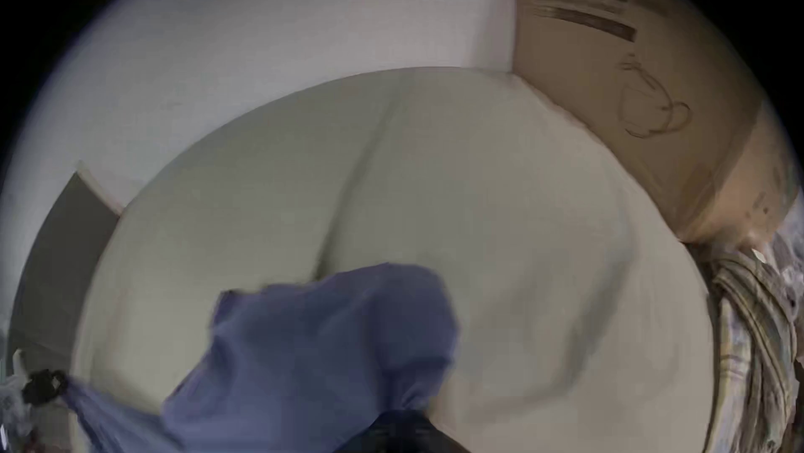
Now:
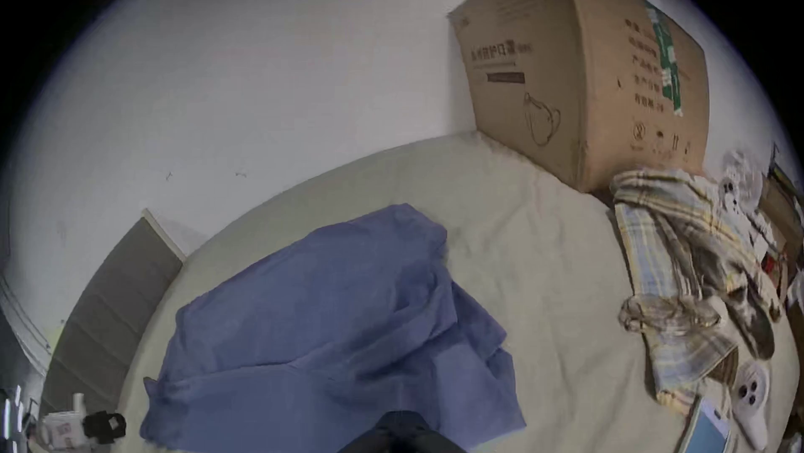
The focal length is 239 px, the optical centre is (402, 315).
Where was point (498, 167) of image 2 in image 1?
[566, 142]
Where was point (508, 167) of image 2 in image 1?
[582, 148]
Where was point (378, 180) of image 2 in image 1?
[350, 116]
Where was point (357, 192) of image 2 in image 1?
[308, 136]
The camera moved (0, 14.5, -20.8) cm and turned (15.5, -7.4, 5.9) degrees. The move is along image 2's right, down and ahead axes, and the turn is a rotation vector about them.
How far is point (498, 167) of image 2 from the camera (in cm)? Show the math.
Match in image 1: (566, 142)
Lens distortion: too large to triangulate
Depth by eye ≈ 43.0 cm
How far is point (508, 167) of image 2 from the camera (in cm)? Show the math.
Match in image 1: (582, 148)
Lens distortion: too large to triangulate
Depth by eye ≈ 42.2 cm
